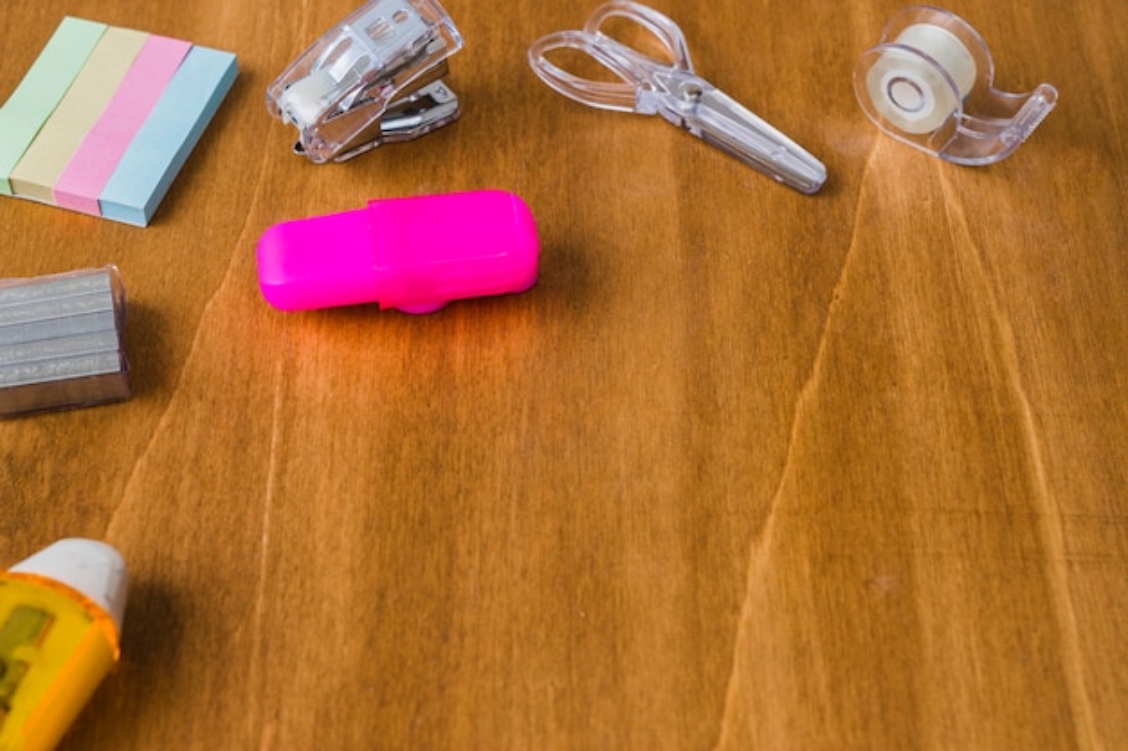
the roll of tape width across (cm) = 3
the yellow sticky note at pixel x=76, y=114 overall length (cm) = 5
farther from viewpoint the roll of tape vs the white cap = roll of tape
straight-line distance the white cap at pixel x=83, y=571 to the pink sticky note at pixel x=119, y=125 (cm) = 12
